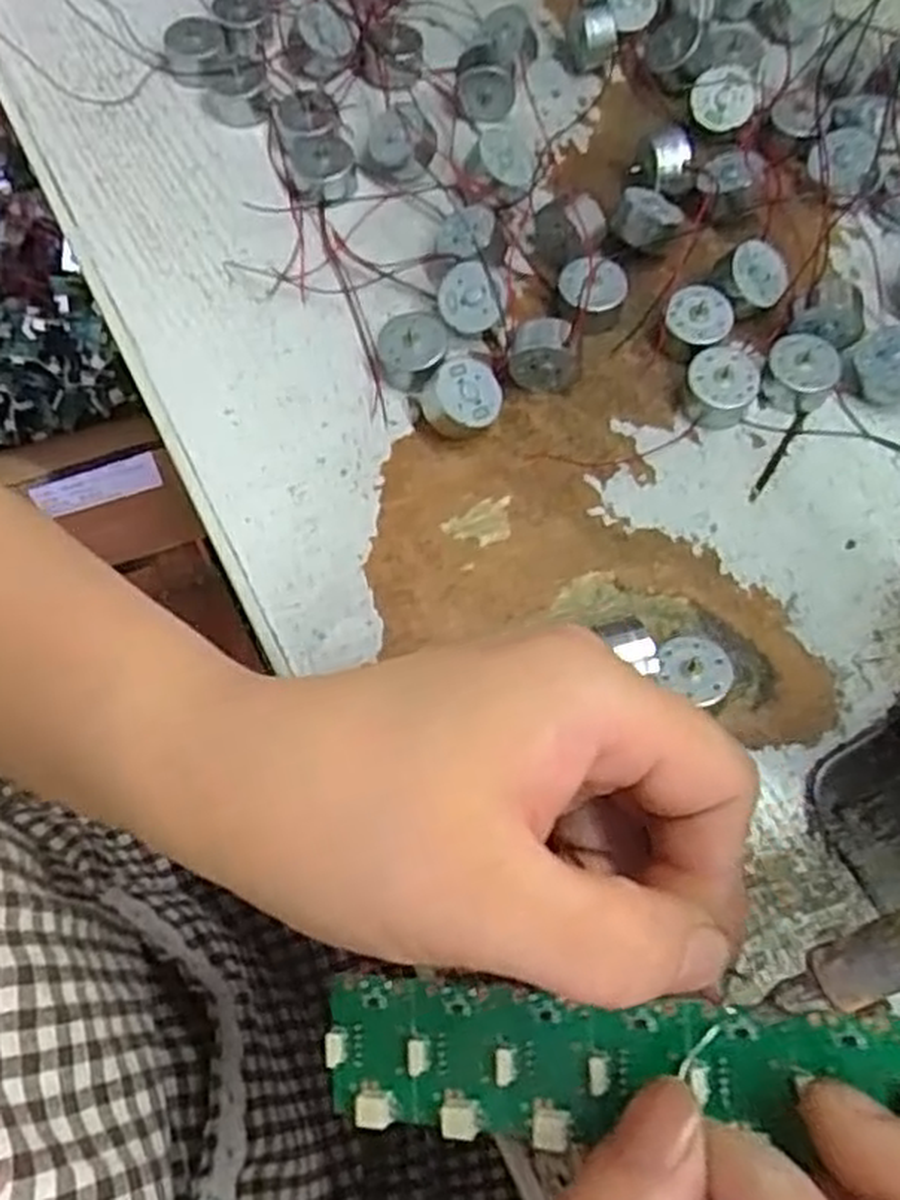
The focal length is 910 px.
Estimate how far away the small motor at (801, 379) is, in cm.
30.6
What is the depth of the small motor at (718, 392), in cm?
30.2
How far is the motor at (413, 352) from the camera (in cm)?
30.9
